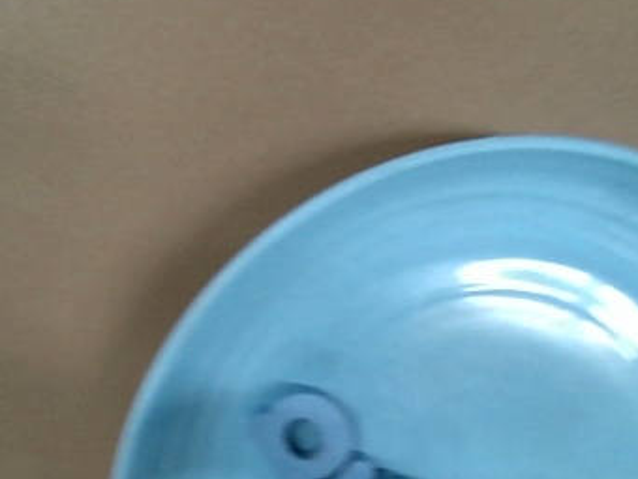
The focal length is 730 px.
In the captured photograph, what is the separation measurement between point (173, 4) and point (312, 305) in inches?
3.20

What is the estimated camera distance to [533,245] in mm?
188

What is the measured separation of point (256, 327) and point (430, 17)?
0.090 metres

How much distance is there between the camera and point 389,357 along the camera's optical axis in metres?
0.192

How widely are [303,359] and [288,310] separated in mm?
16

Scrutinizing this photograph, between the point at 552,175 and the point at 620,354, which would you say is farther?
the point at 620,354

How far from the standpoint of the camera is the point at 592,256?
0.190 metres

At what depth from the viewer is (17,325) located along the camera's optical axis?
184mm

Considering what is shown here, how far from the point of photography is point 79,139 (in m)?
0.181

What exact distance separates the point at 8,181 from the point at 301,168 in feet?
0.239

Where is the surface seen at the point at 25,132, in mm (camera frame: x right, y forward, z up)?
(-72, 179, 26)

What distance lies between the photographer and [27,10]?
0.579 feet

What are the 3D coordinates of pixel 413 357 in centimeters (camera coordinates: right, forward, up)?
(2.5, 19.3, -3.2)

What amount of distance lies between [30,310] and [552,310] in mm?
137

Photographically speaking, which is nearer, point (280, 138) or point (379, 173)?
point (379, 173)

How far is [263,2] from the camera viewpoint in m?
0.183

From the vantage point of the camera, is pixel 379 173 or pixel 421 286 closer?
pixel 379 173

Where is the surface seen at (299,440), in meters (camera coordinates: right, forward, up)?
(-0.005, 0.188, -0.053)

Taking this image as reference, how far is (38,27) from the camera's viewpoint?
177 mm

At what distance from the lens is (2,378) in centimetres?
18.5

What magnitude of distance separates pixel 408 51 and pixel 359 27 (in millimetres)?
14
